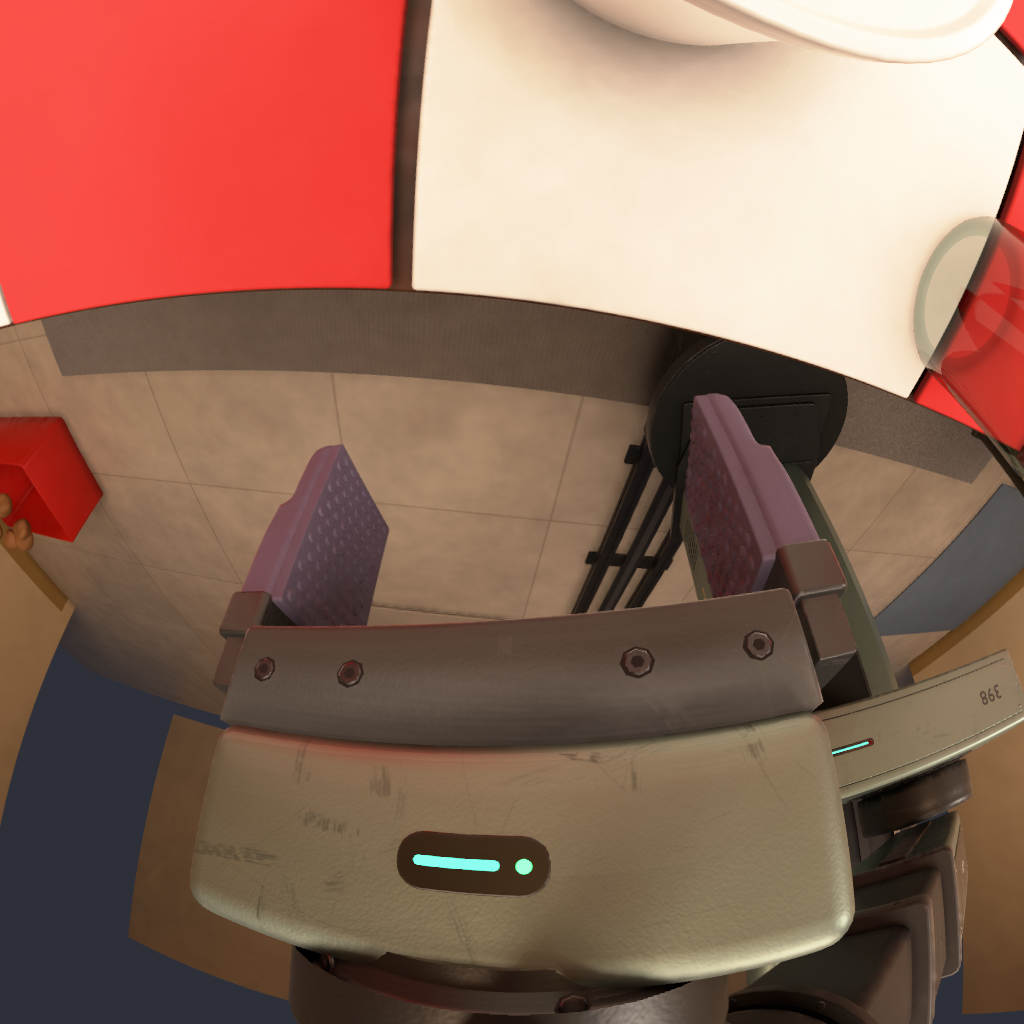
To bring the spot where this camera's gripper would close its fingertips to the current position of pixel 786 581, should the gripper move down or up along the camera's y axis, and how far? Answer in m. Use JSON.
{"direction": "down", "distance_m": 0.024}

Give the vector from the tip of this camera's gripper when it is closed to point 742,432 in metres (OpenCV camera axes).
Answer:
(0.050, -0.006, -0.034)

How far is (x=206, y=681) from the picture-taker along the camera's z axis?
2848 mm

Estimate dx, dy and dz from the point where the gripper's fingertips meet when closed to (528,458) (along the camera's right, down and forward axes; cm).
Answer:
(4.0, -12.7, 107.8)

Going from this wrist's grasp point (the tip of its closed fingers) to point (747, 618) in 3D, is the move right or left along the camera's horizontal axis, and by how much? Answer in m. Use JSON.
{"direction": "right", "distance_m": 0.031}

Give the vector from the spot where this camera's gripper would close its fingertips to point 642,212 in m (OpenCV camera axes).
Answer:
(0.042, -0.090, 0.001)

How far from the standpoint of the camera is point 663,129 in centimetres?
10.9

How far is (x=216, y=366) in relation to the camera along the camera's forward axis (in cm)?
97.3

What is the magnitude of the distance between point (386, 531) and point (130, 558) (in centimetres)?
233.1

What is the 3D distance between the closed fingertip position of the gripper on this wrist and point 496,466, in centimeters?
110.8

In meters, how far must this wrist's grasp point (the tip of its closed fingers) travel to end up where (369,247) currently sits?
0.099

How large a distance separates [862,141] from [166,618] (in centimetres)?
298.7

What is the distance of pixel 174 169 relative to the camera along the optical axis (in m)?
0.109

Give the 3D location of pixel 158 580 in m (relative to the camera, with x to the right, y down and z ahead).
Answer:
(-1.712, 0.332, 1.790)

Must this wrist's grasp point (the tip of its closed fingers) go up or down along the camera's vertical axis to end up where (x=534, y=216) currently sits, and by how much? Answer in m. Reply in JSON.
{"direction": "up", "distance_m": 0.087}

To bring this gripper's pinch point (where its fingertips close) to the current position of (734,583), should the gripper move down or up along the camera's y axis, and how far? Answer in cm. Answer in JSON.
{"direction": "down", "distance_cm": 2.7}

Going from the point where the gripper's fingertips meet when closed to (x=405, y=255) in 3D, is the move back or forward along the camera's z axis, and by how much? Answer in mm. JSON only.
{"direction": "forward", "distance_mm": 22}

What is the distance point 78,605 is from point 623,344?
11.814ft

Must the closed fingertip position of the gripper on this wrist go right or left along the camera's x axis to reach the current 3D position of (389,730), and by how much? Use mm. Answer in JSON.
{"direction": "left", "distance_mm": 20}

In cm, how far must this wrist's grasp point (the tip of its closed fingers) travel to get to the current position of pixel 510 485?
115.4
